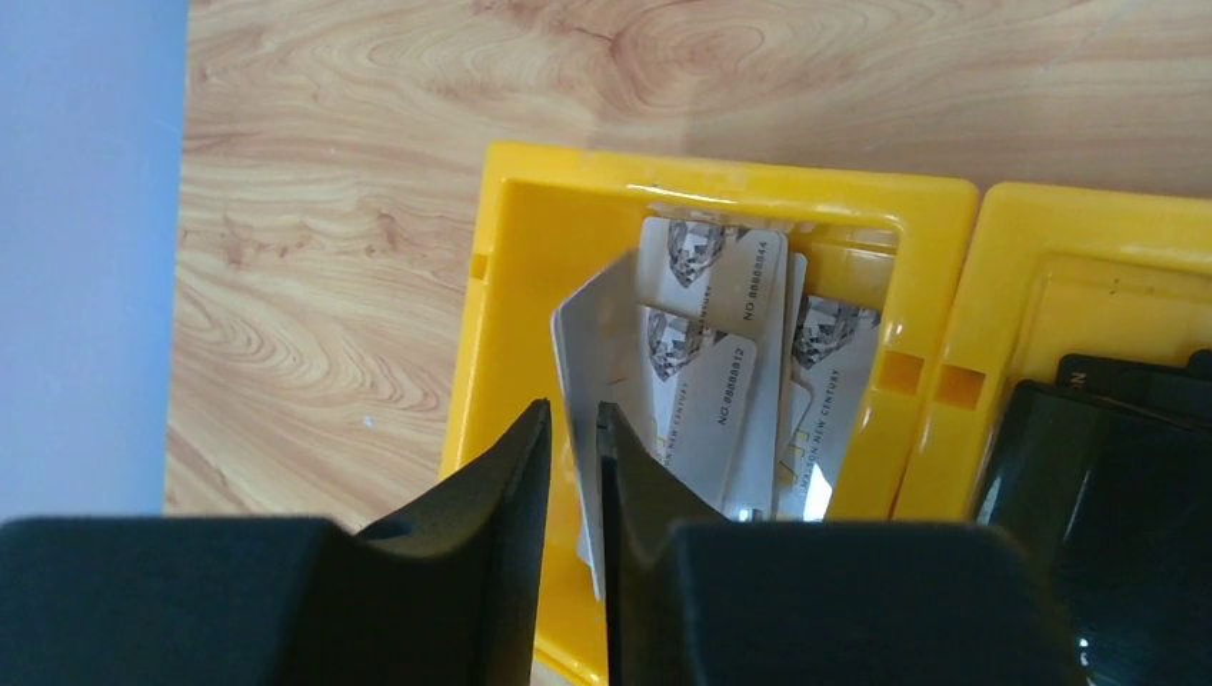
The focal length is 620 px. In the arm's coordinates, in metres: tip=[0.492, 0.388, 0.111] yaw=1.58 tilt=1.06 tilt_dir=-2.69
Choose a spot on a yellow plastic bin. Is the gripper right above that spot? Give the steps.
Yellow plastic bin: pixel (688, 170)
Spot straight below the gripper: (699, 406)
Offset right in the picture ≈ 0.032 m
Offset up in the picture ≈ 0.056 m
Picture right, in the arm's axes = (cos(yaw), sin(yaw)) = (cos(1.58), sin(1.58)) = (-0.009, 1.000)
Picture up, in the arm's axes = (-sin(yaw), cos(yaw)) = (-1.000, -0.009)
Move = offset right × picture right + offset up × picture up = 0.032 × (-0.009, 1.000) + 0.056 × (-1.000, -0.009) = (-0.056, 0.031) m
Target = tip + move = (0.492, 0.388) + (-0.056, 0.031) = (0.436, 0.419) m
Distance to move = √((-0.056)² + 0.031²) = 0.064 m
Lined up (within 0.02 m)? 0.064 ≥ 0.02, so no
